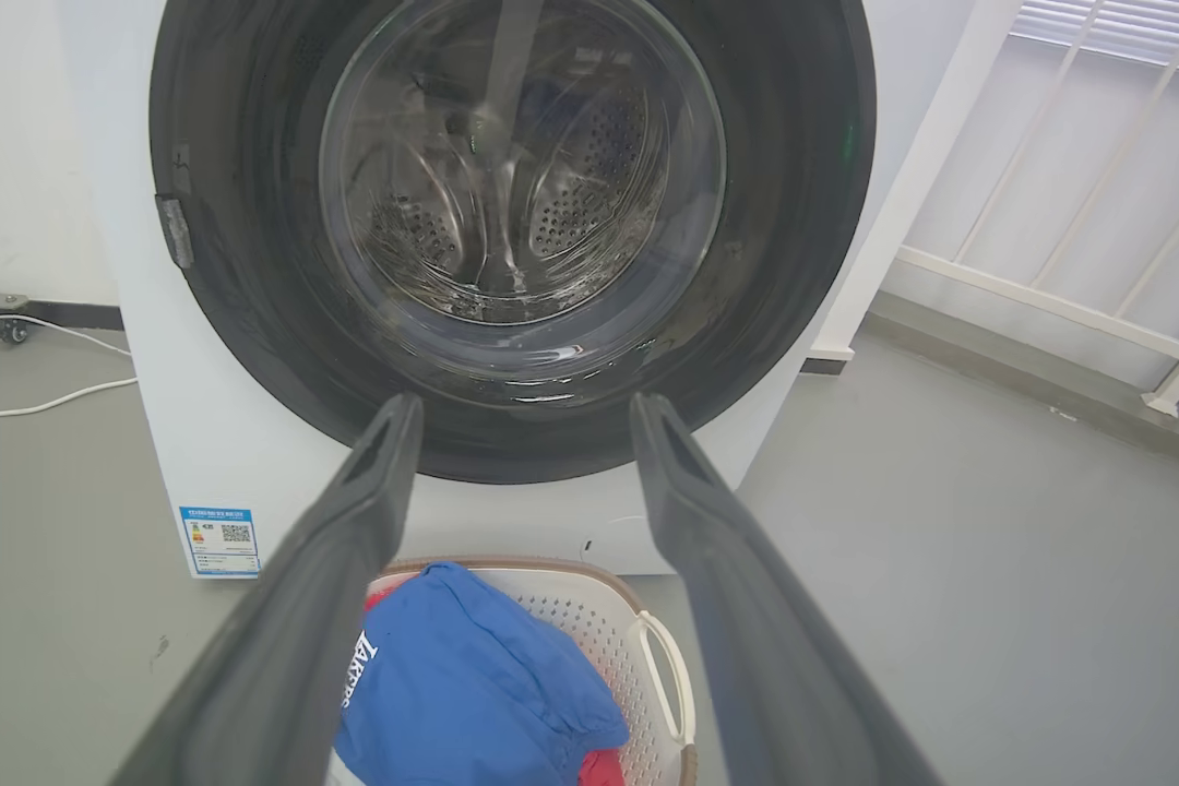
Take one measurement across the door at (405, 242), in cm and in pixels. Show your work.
True span: about 48.7 cm
Endpoints: (167, 242), (848, 242)
Span in the image = 848 - 167 = 681 px
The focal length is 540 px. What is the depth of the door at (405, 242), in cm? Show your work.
Distance = focal length * true span / span in the image = 540 * 48.7 / 681 = 38.6 cm
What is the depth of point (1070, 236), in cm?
142.3
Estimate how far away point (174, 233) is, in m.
0.349
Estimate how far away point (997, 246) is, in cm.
157.7
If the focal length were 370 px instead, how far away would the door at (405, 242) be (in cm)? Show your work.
Distance = focal length * true span / span in the image = 370 * 48.7 / 681 = 26.5 cm
